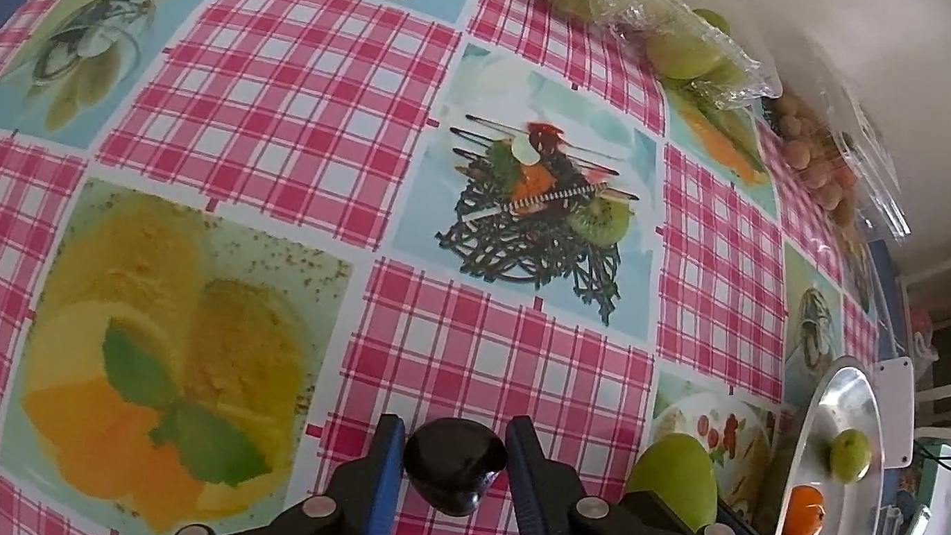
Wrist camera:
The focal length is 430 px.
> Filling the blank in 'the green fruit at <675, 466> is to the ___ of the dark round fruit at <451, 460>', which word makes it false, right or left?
left
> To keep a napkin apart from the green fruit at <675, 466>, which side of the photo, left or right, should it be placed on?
left
